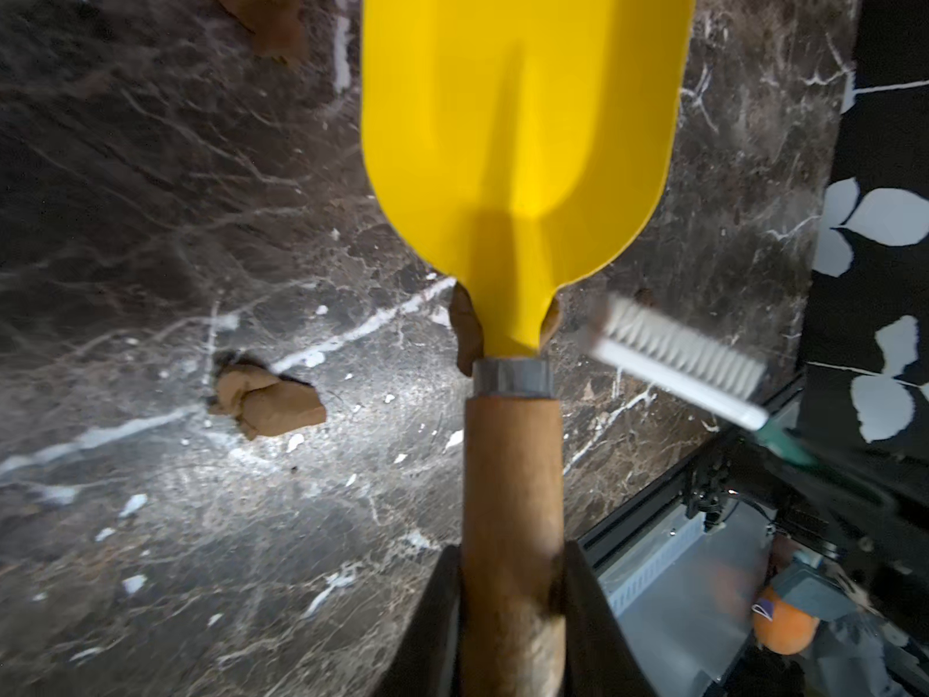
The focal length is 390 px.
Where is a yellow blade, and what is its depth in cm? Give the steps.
Position in the image: (522, 100)
Opposite edges: (370, 177), (665, 177)
Apparent size = 665 - 370 = 295 px
Actual size ≈ 6.4 cm
Distance = focal length · actual size / apparent size = 390 · 6.4 / 295 = 8.5 cm
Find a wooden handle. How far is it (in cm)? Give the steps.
Position in the image: (514, 637)
Opposite edges: (461, 546), (562, 546)
Apparent size = 562 - 461 = 101 px
Actual size ≈ 2.0 cm
Distance = focal length · actual size / apparent size = 390 · 2.0 / 101 = 7.7 cm
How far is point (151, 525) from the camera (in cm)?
14.8
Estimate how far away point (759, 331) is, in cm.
51.4
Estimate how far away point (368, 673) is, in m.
0.23
